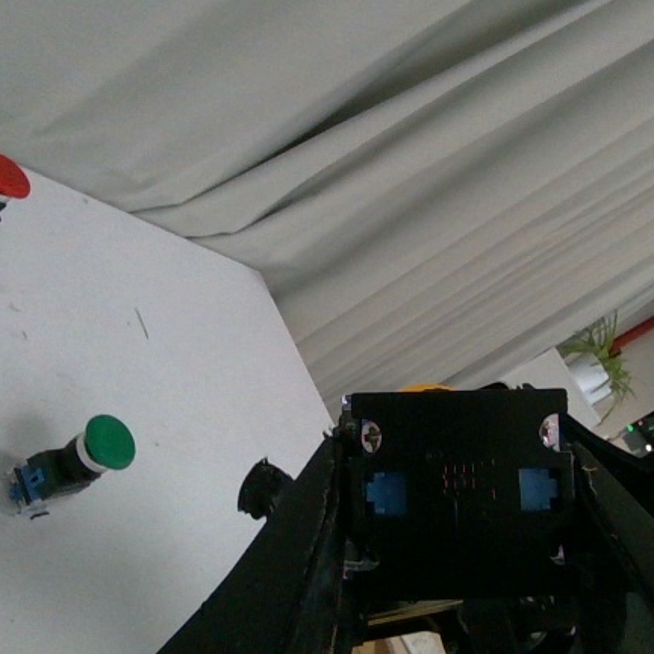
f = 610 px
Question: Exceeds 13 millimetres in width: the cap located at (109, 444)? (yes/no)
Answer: Yes

